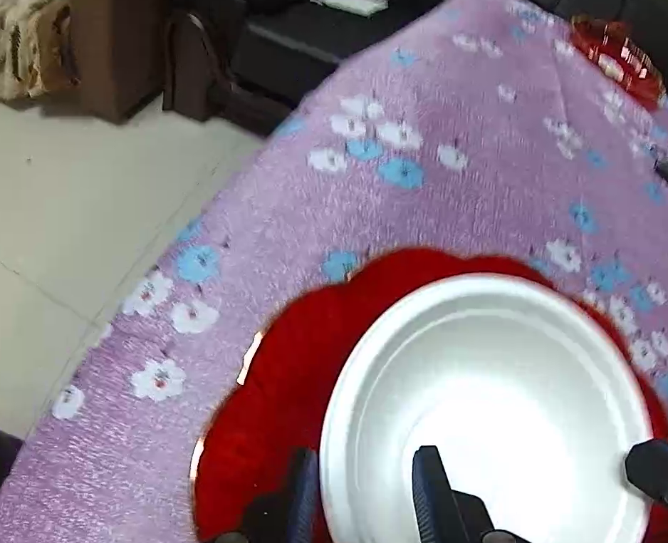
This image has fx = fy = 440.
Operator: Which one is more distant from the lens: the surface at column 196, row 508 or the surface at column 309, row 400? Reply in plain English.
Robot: In terms of distance to the camera, between the surface at column 196, row 508 and the surface at column 309, row 400 the larger belongs to the surface at column 309, row 400.
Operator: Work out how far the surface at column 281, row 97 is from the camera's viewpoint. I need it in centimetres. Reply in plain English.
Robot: The picture puts the surface at column 281, row 97 at a depth of 113.8 cm.
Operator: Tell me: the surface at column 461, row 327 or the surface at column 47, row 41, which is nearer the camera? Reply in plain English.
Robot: Looking at the surface at column 461, row 327 and the surface at column 47, row 41, the camera sits closer to the surface at column 461, row 327.
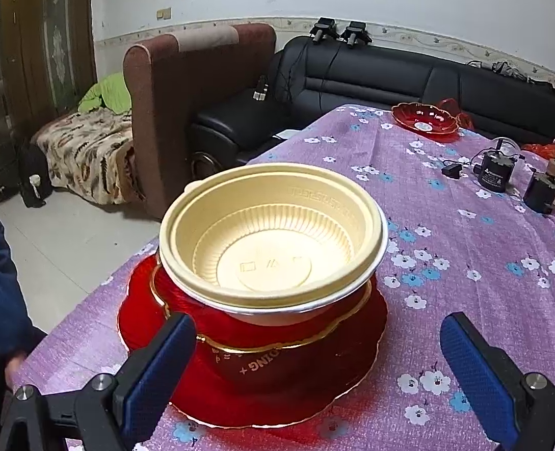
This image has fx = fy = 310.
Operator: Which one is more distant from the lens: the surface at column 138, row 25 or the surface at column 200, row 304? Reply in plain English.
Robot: In terms of distance to the camera, between the surface at column 138, row 25 and the surface at column 200, row 304 the larger belongs to the surface at column 138, row 25.
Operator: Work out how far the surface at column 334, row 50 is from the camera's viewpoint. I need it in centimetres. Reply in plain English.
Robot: The picture puts the surface at column 334, row 50 at a depth of 146.2 cm.
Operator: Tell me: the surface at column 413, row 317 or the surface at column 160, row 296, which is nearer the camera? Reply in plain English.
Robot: Looking at the surface at column 413, row 317 and the surface at column 160, row 296, the camera sits closer to the surface at column 160, row 296.
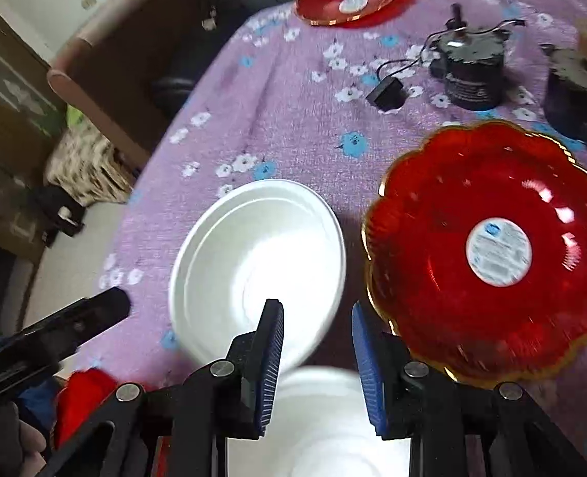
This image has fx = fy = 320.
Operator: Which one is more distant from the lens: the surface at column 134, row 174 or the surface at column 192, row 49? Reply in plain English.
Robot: In terms of distance to the camera, between the surface at column 134, row 174 and the surface at column 192, row 49 the larger belongs to the surface at column 134, row 174.
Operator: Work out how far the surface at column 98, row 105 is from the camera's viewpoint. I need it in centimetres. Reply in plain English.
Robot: The picture puts the surface at column 98, row 105 at a depth of 97.0 cm.
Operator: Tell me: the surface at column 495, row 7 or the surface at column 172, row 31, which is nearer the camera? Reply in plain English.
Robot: Looking at the surface at column 495, row 7 and the surface at column 172, row 31, the camera sits closer to the surface at column 495, row 7.
